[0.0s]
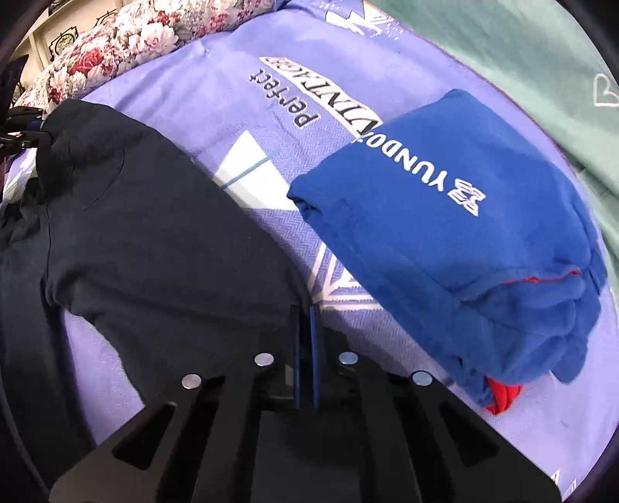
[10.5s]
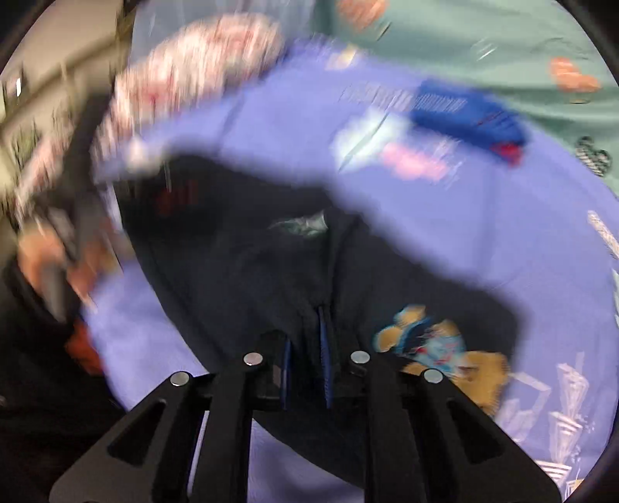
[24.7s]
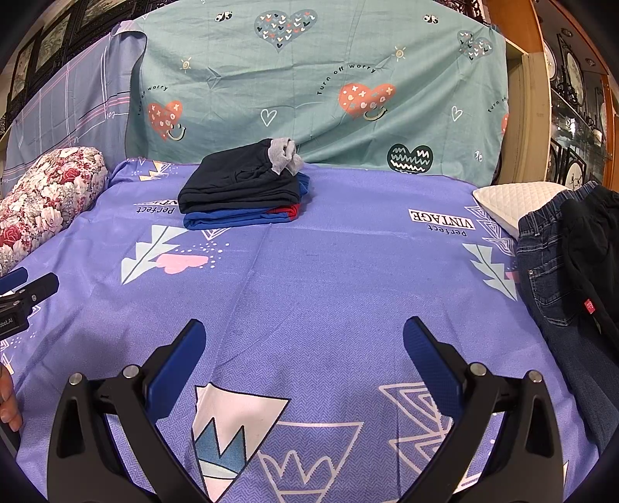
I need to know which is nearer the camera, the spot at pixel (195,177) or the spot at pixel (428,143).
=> the spot at pixel (195,177)
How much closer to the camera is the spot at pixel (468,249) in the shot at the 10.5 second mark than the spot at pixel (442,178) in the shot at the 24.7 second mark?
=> 14.9 inches
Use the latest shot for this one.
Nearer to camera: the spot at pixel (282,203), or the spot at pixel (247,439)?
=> the spot at pixel (247,439)
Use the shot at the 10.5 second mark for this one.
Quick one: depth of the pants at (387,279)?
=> roughly 5.9 inches
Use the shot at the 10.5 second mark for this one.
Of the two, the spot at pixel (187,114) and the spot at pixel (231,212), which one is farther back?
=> the spot at pixel (187,114)
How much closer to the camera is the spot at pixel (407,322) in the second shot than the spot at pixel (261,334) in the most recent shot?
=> 3.9 inches
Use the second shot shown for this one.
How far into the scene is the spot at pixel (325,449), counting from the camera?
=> roughly 3.9 inches
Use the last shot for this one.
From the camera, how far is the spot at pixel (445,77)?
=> roughly 18.3 inches
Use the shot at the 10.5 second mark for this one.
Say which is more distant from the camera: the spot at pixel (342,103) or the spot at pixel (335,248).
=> the spot at pixel (342,103)
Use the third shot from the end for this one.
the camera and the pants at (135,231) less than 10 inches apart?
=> yep
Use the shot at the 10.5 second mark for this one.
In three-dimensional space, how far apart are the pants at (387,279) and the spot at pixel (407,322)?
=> roughly 1.3 inches
